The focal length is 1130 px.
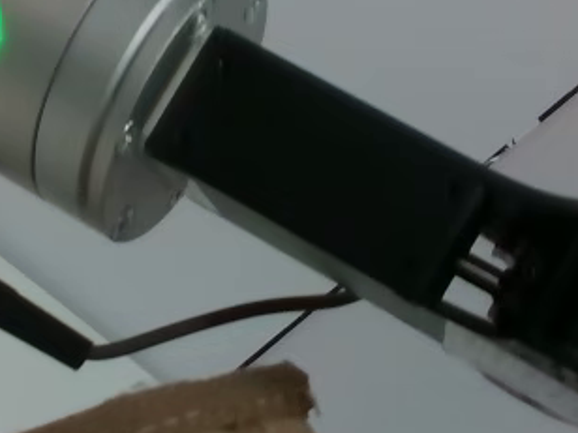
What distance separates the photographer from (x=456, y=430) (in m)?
0.631

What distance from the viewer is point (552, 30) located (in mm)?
639

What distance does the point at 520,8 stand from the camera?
635mm

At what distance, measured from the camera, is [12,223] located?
69.8cm

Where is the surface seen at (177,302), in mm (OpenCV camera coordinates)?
(-71, 55, 722)

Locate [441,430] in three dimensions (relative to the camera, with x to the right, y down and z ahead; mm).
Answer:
(86, 120, 636)

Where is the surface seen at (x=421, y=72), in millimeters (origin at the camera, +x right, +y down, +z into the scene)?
(74, -81, 649)

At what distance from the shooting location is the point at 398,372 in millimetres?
668

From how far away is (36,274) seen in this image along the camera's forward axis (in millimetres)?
715

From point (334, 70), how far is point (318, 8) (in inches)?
1.42

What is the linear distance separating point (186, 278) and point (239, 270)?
3.4 centimetres

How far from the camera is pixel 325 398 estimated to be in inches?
27.18

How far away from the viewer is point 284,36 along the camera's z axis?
2.105 feet

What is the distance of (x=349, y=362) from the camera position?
69.1 centimetres
